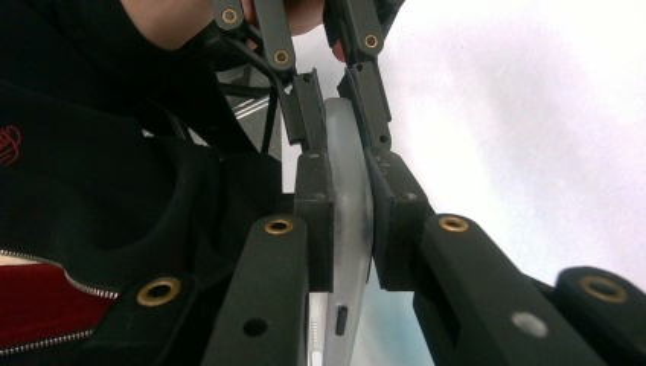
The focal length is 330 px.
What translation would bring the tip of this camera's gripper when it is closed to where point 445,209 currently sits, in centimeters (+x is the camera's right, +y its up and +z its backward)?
(7.7, -1.2, -11.7)

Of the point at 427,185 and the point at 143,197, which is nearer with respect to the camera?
the point at 427,185

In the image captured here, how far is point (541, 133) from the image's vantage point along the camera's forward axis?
22.0 cm

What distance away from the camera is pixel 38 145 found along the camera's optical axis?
0.245 m

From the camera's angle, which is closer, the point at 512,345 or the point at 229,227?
the point at 512,345

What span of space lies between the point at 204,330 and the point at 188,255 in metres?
0.219

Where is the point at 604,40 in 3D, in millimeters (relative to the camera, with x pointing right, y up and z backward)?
(193, 97, -226)

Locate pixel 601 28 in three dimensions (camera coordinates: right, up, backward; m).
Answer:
(0.195, 0.108, -0.230)

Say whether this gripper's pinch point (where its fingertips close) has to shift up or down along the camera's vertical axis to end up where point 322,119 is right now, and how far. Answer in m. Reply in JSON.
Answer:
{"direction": "up", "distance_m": 0.030}

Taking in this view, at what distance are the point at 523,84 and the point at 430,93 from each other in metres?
0.067

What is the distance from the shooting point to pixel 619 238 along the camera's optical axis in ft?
0.584

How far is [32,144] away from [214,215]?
0.469ft

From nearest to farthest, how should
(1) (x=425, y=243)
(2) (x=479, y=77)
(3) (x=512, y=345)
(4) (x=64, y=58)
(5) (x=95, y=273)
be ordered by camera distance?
(3) (x=512, y=345)
(1) (x=425, y=243)
(5) (x=95, y=273)
(2) (x=479, y=77)
(4) (x=64, y=58)

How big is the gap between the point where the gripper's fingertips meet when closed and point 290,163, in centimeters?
21.3

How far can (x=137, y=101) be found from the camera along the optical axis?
0.368 metres

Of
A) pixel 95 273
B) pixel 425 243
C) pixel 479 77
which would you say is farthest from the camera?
pixel 479 77

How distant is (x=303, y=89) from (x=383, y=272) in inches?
2.87

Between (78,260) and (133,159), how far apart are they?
0.107 m

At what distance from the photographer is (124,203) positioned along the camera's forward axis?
10.47 inches

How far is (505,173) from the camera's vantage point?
0.221 meters

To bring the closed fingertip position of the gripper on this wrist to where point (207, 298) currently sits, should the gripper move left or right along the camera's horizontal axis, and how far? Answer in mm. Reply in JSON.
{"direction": "left", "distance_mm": 31}

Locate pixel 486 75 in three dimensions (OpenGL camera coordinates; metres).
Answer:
(0.128, 0.084, -0.257)

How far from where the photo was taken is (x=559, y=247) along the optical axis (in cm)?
18.9

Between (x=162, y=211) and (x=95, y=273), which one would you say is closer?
(x=95, y=273)

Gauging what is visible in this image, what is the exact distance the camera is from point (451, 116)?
0.845 ft

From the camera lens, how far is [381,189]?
84mm

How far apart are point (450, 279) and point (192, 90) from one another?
1.461 feet
